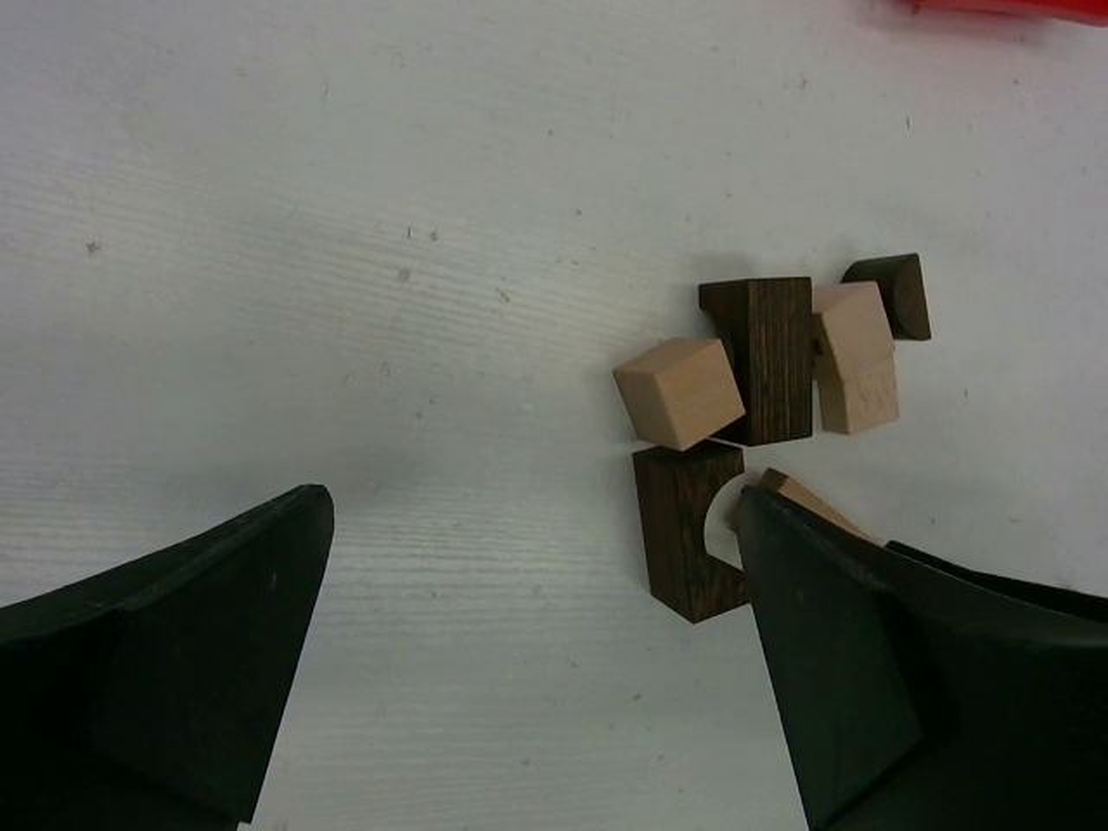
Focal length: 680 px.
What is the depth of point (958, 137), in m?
0.309
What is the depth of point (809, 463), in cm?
29.9
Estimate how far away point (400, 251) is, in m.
0.216
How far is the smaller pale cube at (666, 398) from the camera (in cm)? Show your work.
Actual span ≈ 4.0 cm
Endpoints: (628, 414), (733, 372)
Span in the image = √((733 - 628)² + (414 - 372)²) = 113 px
Distance from the camera = focal length × actual span / span in the image = 680 × 4.0 / 113 = 24.1 cm
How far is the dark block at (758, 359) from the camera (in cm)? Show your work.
Actual span ≈ 5.8 cm
Endpoints: (754, 281), (764, 443)
Span in the image = √((764 - 754)² + (443 - 281)²) = 162 px
Distance from the camera = focal length × actual span / span in the image = 680 × 5.8 / 162 = 24.3 cm
